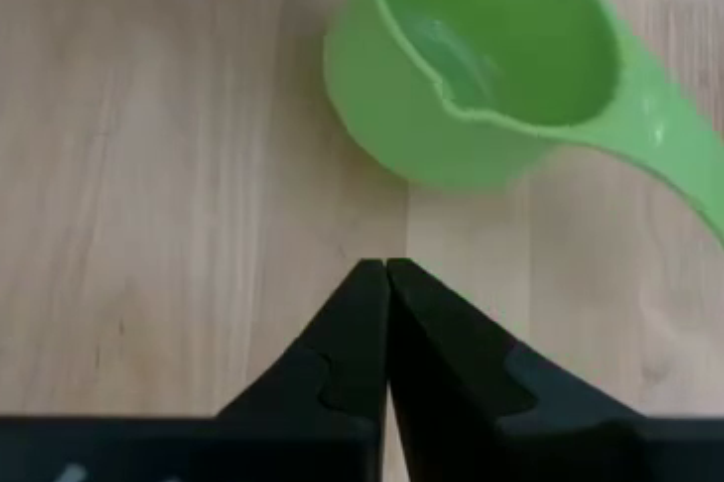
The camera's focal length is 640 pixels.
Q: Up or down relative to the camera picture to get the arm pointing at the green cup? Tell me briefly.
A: It has to go up to point at the green cup.
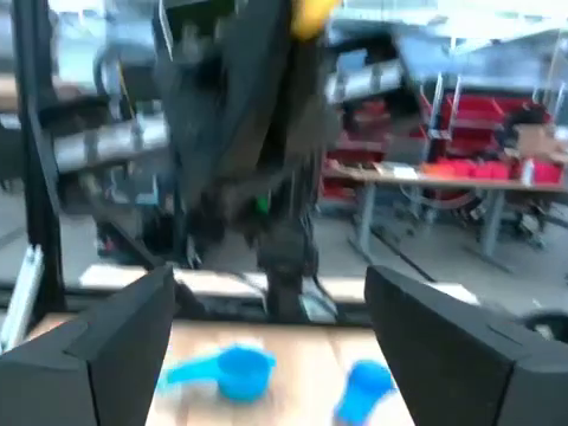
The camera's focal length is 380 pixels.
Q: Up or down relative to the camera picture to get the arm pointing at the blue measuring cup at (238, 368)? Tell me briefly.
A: It has to go down to point at the blue measuring cup at (238, 368).
